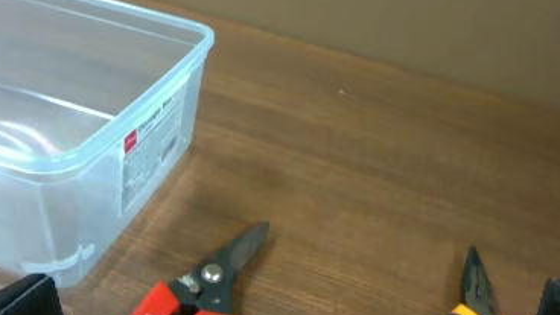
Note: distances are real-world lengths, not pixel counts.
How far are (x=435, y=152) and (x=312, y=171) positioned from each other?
130 mm

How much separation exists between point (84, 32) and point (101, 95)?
0.172 feet

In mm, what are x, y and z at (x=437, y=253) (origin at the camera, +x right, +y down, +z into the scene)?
(111, 67, 346)

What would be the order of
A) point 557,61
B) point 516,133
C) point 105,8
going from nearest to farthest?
point 105,8 → point 516,133 → point 557,61

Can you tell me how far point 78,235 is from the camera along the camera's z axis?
257 millimetres

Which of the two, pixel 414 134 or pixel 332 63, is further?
pixel 332 63

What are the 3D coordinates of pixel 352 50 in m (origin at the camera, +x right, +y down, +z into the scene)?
(0.091, -0.133, 0.606)

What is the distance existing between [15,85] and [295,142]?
24.5 cm

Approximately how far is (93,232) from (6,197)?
0.048 m

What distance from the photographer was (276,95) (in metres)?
0.488

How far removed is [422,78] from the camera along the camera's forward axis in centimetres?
57.8

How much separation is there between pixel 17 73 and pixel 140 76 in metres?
0.123

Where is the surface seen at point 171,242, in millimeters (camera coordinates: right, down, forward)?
(-68, 53, 318)

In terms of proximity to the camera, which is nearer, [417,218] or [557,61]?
[417,218]

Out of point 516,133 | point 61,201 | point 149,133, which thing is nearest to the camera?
point 61,201

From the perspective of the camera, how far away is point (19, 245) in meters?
0.263

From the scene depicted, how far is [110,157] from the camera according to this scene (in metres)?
0.246

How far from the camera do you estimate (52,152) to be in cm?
36.9

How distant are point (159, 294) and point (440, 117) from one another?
13.69 inches

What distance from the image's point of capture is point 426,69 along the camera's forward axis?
59.1 centimetres

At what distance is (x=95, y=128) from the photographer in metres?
0.398

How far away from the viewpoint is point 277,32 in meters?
0.620

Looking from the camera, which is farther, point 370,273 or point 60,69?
point 60,69
